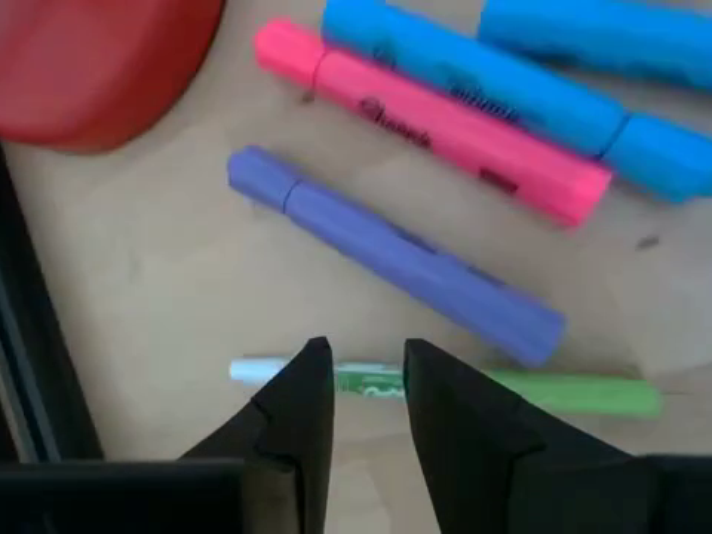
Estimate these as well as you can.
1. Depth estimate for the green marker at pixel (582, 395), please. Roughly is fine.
Approximately 6 inches.
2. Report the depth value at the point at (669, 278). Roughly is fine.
Somewhere near 6 inches.
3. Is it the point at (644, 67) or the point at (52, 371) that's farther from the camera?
The point at (52, 371) is the farther one.
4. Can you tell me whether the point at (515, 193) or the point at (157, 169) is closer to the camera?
The point at (515, 193) is nearer the lens.
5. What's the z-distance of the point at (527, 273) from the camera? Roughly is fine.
The camera is 6 inches from the point at (527, 273).
